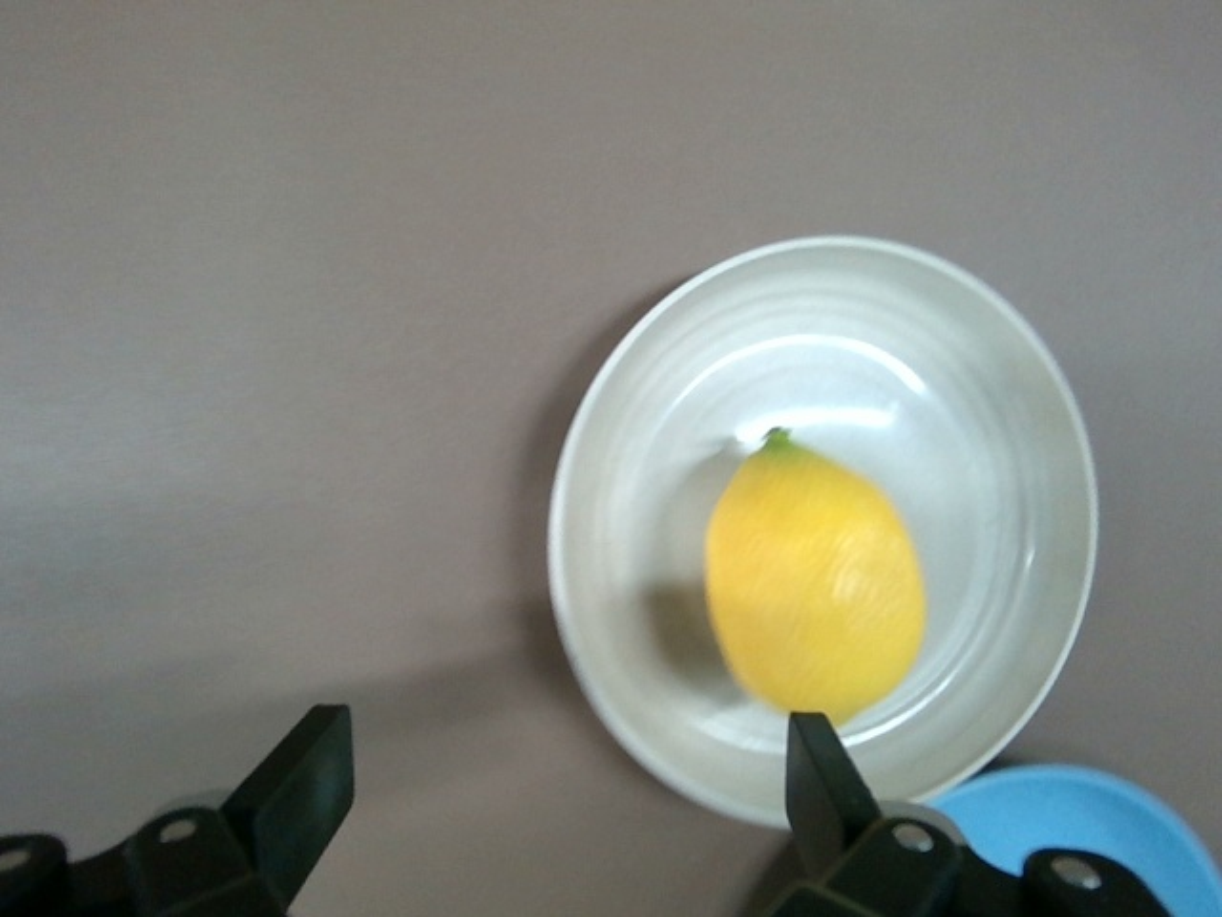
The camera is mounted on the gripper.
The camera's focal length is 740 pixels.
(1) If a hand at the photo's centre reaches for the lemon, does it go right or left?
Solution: right
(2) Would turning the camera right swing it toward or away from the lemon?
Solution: toward
